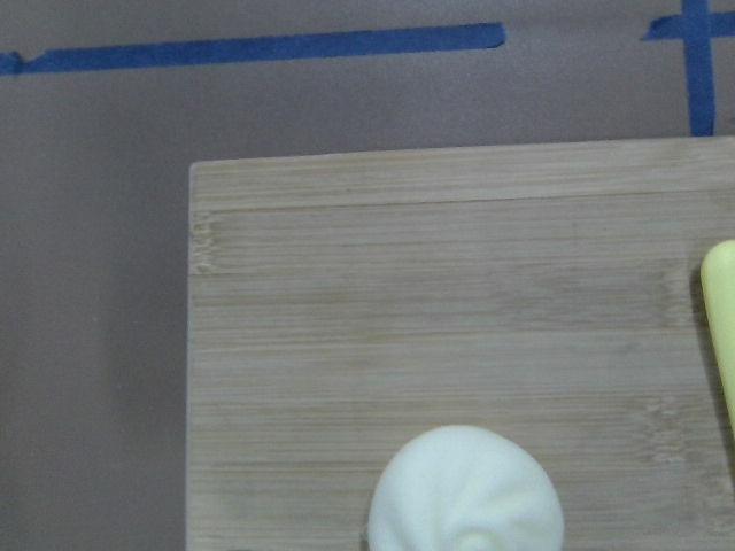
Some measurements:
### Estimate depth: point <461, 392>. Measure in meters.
0.178 m

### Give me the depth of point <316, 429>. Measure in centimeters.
18.0 cm

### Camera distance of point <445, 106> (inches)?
8.0 in

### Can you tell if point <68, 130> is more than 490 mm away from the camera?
No

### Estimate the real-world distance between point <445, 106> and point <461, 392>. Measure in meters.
0.107 m

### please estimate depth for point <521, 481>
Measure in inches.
6.3 in

